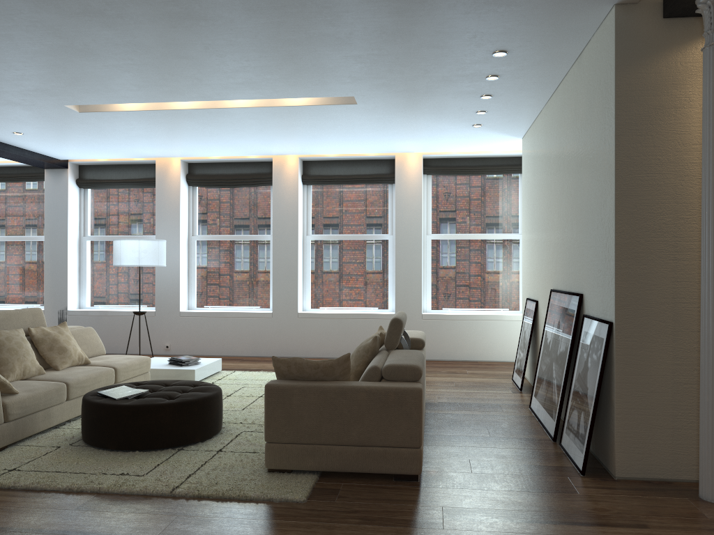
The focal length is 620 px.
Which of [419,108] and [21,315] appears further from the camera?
[419,108]

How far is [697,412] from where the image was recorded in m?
3.83

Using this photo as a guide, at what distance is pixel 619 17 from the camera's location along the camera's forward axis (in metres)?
3.90

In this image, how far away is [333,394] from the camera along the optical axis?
3873 millimetres

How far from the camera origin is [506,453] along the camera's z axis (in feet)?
14.5

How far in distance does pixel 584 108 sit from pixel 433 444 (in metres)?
2.78

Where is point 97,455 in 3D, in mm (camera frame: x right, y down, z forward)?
(-1802, 1307, 4302)

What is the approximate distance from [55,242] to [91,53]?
570 centimetres

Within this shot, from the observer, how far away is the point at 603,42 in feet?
13.7

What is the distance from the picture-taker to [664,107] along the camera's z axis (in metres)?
3.87

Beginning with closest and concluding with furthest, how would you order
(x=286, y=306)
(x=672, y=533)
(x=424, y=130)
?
(x=672, y=533) → (x=424, y=130) → (x=286, y=306)

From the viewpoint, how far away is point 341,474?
3.98 m

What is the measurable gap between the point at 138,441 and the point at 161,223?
566cm

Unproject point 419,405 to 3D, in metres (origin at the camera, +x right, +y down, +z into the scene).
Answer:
(0.38, 0.85, 3.81)

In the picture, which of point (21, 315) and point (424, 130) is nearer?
point (21, 315)

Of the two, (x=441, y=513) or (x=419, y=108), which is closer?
(x=441, y=513)

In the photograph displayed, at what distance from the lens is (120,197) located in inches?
392

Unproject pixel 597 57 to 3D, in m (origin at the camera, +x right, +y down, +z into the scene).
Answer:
(1.68, -1.46, 4.30)

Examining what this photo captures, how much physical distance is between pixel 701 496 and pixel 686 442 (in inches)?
14.2

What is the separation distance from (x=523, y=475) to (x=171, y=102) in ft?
15.6

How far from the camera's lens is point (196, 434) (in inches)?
180

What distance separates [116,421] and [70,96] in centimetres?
338

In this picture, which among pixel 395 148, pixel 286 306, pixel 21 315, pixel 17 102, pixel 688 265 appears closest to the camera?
pixel 688 265
